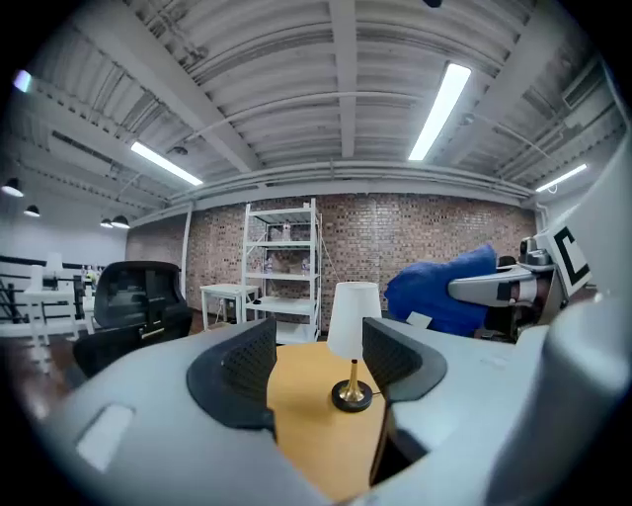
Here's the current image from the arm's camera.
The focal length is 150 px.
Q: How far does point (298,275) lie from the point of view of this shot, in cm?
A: 189cm
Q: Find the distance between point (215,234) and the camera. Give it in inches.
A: 104in
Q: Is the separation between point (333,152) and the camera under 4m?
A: yes
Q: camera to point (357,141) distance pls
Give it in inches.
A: 73in
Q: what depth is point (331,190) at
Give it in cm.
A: 234cm
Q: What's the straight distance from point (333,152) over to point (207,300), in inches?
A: 142in
